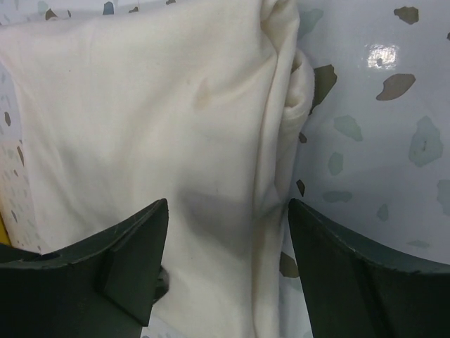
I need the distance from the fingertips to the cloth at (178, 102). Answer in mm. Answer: 63
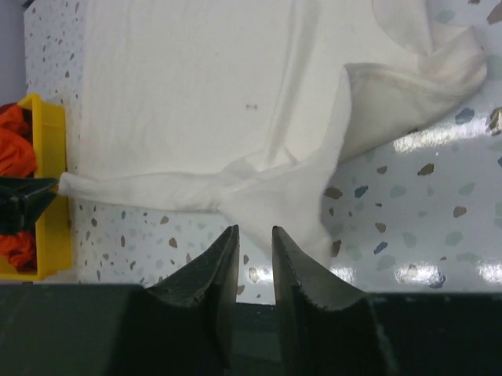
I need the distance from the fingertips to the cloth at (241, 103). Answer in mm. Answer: 278
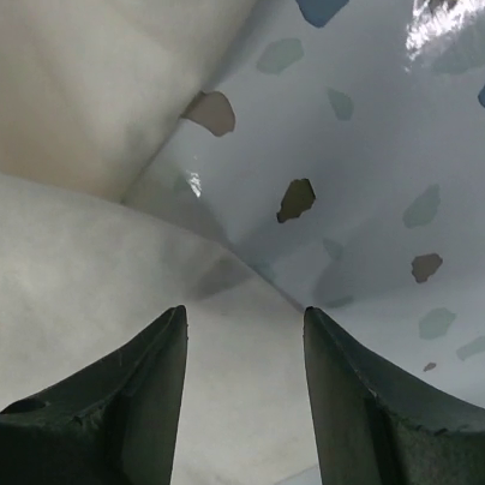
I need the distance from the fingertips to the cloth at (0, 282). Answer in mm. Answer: 77
